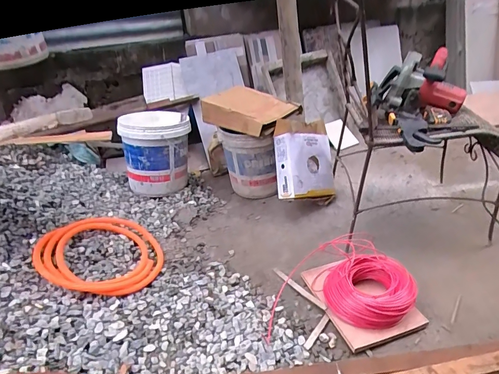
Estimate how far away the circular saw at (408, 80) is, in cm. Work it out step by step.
Edges: (371, 91), (466, 91)
Actual size: about 28.8 cm
Size in the image = 466 - 371 = 95 px
Focal length: about 370 px
Depth = focal length * actual size / size in the image = 370 * 28.8 / 95 = 112.2 cm
